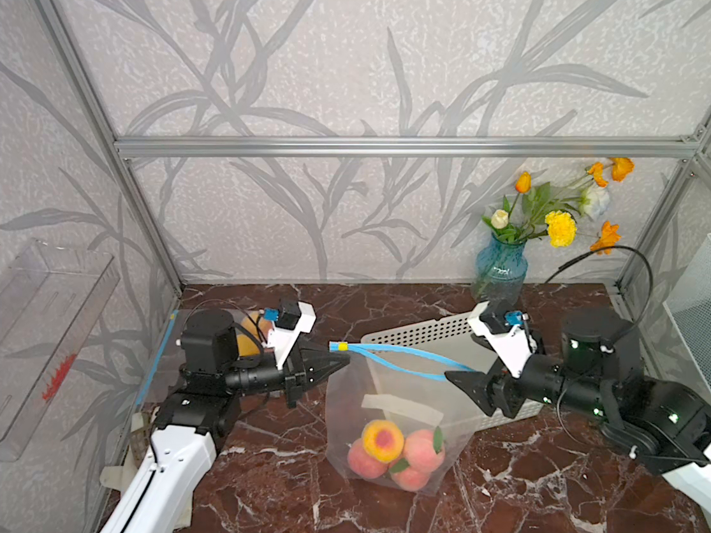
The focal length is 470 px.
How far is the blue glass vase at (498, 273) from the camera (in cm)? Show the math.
True size ≈ 12.0 cm
Endpoints: (474, 267), (523, 279)
Size in the image = √((523 - 474)² + (279 - 267)²) = 50 px
Distance = focal length · true size / size in the image = 470 · 12.0 / 50 = 112.8 cm
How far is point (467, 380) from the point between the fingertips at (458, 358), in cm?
7.3
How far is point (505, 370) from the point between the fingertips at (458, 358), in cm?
10.1
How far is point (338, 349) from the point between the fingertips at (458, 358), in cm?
17.0
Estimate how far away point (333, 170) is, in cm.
102.9
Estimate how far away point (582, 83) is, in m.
0.892
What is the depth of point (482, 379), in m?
0.559
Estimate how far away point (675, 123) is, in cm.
94.8
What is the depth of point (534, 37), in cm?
83.5
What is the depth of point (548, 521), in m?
0.854
